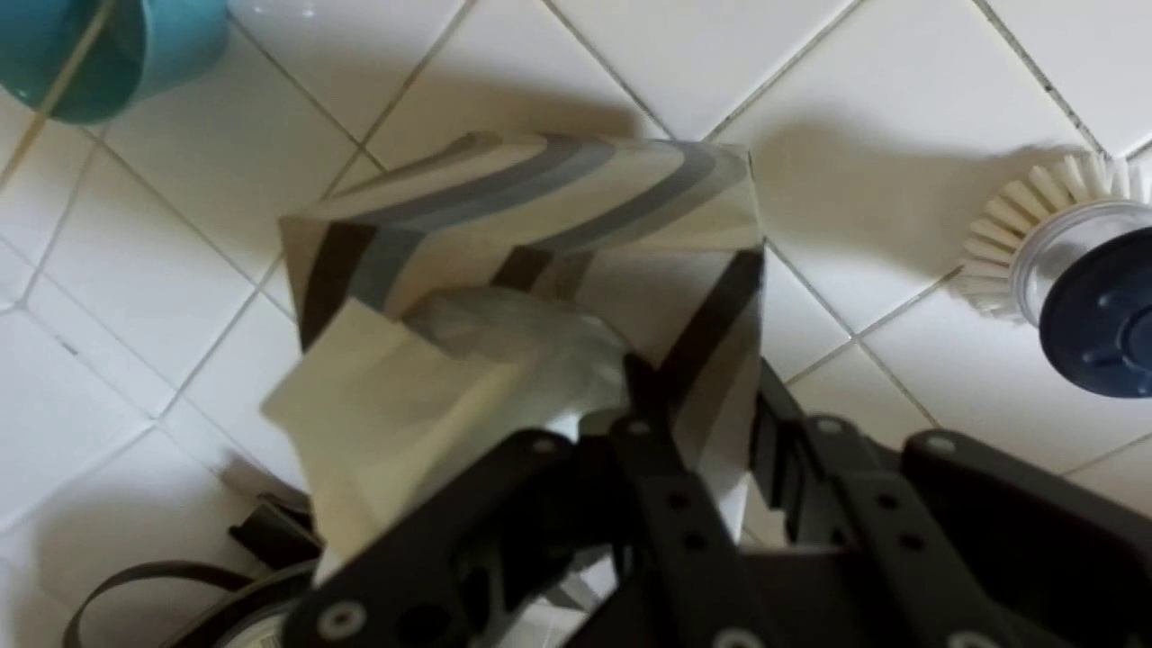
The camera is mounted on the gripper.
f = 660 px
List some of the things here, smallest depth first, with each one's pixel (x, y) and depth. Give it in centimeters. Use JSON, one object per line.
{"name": "teal cup", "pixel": [146, 48], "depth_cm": 25.6}
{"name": "scrub brush", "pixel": [993, 279], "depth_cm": 25.8}
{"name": "wooden stick", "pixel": [94, 29], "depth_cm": 28.3}

